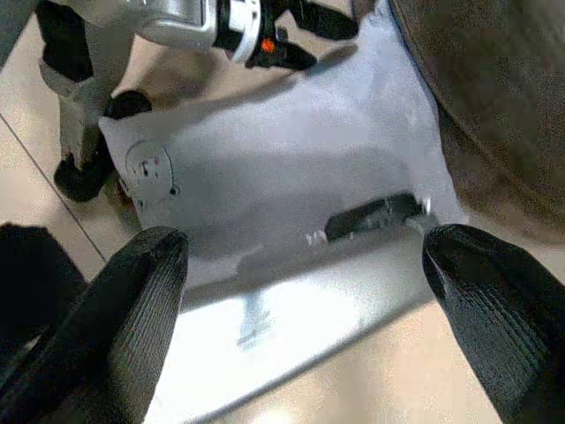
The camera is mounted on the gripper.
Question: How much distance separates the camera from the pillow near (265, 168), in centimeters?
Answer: about 40.4 centimeters

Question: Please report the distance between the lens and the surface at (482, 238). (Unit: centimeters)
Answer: about 8.2 centimeters

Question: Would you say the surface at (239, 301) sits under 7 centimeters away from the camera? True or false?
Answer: false

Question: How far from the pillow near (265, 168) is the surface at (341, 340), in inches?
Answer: about 10.4 inches

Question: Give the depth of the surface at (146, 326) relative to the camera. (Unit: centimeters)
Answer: about 7.1 centimeters

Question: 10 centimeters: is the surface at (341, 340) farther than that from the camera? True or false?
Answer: true

